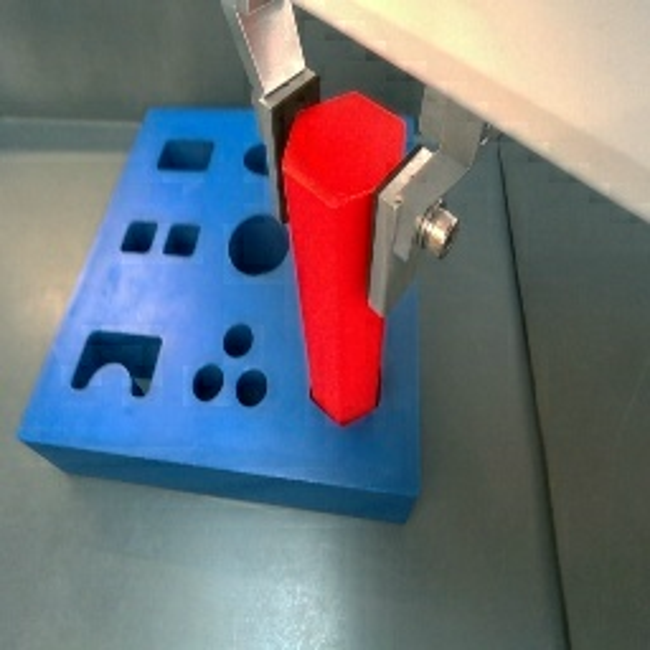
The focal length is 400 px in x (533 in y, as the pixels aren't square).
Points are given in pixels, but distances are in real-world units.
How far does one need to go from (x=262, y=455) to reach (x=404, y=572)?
0.325 feet

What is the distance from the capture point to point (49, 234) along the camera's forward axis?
0.356 metres

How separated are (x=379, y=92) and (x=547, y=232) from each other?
174mm

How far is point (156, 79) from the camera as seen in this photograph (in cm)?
39.4

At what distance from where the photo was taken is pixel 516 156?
343mm

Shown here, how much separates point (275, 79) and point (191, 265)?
0.166m

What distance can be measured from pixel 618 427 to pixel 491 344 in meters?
0.087

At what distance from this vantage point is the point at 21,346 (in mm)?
308

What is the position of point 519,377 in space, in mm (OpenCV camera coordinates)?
(141, 27, 275)

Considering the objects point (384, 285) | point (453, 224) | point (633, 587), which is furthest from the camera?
point (633, 587)

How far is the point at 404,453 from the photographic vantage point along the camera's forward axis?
209 mm

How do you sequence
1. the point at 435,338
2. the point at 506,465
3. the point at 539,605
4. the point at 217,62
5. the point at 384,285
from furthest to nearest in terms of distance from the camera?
the point at 217,62 → the point at 435,338 → the point at 506,465 → the point at 539,605 → the point at 384,285

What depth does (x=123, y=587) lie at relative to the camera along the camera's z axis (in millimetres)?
233

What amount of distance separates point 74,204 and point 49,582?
25.2cm

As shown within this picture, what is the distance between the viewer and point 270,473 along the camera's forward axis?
207mm

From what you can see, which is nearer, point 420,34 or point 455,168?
point 420,34

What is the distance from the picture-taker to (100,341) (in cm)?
25.4

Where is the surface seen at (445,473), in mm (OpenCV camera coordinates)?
(81, 71, 251)

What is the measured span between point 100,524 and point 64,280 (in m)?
0.168

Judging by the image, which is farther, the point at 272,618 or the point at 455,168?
the point at 272,618

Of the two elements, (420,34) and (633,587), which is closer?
(420,34)

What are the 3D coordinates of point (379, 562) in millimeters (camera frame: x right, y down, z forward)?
(36, 105, 231)

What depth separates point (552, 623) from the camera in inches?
8.44
